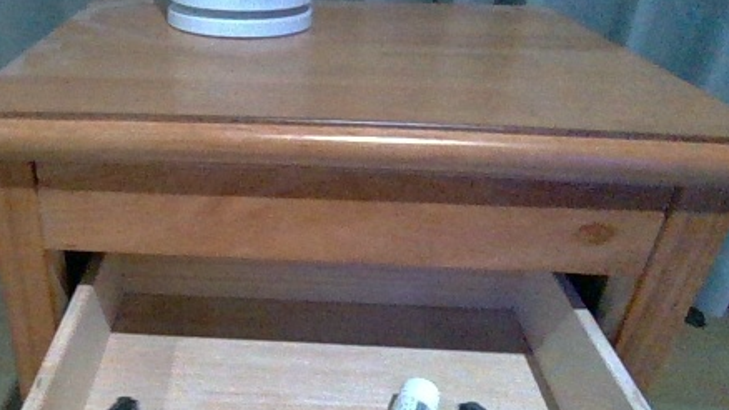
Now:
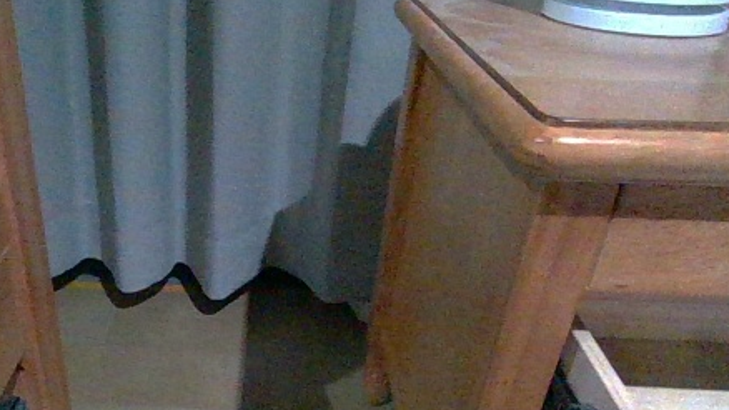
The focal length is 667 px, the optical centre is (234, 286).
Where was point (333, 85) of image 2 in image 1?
hidden
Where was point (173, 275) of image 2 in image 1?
hidden
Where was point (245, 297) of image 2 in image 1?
hidden
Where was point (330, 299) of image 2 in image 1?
hidden
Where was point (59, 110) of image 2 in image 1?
hidden
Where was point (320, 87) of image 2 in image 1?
hidden
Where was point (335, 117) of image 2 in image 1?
hidden
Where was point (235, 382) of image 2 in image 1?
out of view
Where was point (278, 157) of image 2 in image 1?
hidden
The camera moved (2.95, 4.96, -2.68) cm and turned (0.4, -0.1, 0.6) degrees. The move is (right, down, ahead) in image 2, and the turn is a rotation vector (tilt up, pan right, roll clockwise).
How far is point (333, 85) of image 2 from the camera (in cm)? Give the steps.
Match in image 1: hidden, so can't triangulate
Depth ≈ 84.6 cm
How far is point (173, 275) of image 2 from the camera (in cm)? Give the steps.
Match in image 1: hidden, so can't triangulate
Depth ≈ 111.4 cm
